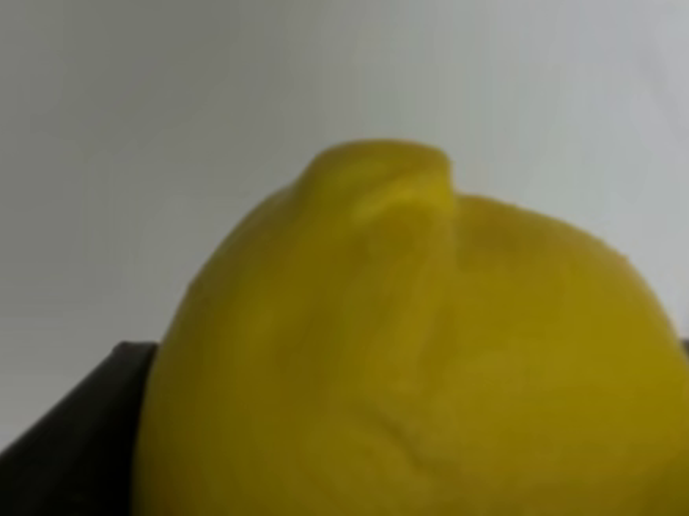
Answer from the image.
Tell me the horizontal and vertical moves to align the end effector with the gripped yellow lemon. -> Left: 2 mm / up: 30 mm
